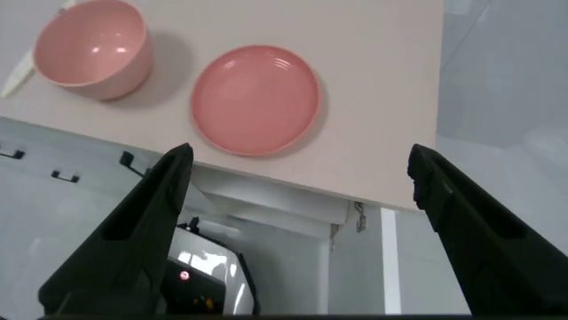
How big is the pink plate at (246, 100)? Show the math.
Actual size ≈ 17.0 cm
Edges: (192, 100), (319, 100)
Apparent size = 319 - 192 = 127 px
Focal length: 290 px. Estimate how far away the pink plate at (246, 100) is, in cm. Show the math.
Distance from the camera = focal length · actual size / apparent size = 290 · 17.0 / 127 = 38.8 cm
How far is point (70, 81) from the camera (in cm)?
40.2
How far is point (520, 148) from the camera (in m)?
1.113
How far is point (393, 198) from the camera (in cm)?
33.8
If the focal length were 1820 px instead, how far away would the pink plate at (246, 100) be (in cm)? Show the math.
Distance from the camera = focal length · actual size / apparent size = 1820 · 17.0 / 127 = 243.6 cm
